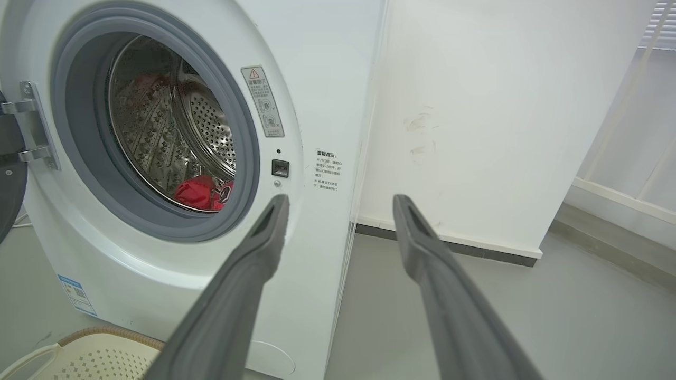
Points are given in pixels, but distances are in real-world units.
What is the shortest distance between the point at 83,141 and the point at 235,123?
0.986 ft

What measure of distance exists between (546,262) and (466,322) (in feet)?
4.144

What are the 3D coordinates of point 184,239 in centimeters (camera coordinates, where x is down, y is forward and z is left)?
(8.7, 42.9, 25.3)

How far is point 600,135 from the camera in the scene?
1176mm

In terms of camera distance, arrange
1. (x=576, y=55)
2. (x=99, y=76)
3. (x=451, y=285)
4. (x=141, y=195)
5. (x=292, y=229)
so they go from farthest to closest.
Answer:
1. (x=576, y=55)
2. (x=141, y=195)
3. (x=99, y=76)
4. (x=292, y=229)
5. (x=451, y=285)

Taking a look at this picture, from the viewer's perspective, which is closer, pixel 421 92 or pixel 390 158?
pixel 421 92

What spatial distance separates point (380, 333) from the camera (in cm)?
67.3

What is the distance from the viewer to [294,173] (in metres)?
0.336

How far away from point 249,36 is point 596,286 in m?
1.315

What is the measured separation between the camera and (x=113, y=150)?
468 millimetres

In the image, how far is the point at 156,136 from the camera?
0.666m

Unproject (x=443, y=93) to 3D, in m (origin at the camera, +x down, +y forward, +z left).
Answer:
(-0.289, 0.803, -0.332)

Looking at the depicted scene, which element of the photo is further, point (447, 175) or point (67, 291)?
point (447, 175)

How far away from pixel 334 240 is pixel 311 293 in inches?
4.31

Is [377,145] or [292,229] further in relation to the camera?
[377,145]

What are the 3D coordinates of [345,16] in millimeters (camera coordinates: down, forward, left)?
(-159, 240, -8)

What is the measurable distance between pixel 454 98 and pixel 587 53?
0.363m

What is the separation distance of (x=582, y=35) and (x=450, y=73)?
13.81 inches

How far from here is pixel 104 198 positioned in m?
0.429

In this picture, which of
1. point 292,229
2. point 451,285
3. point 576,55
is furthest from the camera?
point 576,55

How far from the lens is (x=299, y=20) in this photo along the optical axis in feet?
0.815

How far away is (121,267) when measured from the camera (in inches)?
18.39

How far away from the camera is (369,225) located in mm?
1034
